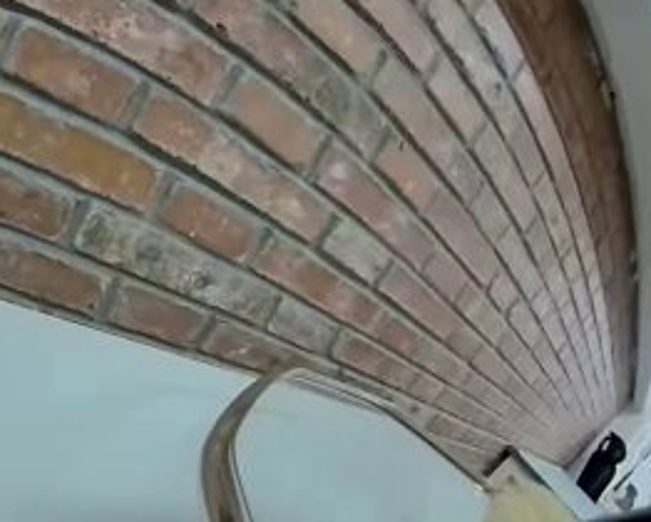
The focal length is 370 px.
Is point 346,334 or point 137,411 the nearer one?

Point 137,411

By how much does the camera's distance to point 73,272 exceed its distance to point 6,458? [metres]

Around 0.209m

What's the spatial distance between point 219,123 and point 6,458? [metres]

Around 0.329m

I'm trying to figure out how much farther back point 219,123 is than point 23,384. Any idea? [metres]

Around 0.198m

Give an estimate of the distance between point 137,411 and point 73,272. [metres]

Around 0.196m

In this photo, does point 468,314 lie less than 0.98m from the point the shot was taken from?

Yes

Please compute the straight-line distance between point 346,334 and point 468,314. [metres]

Around 0.280m

